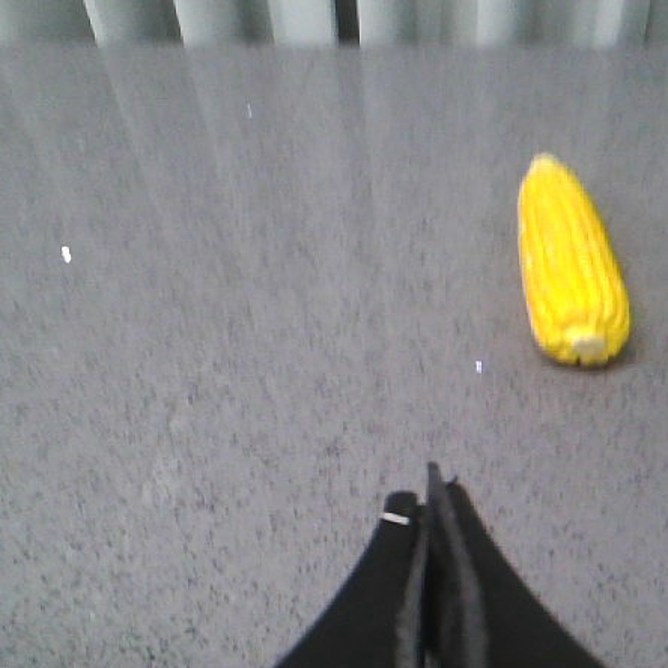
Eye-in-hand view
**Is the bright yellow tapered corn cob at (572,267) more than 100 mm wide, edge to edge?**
No

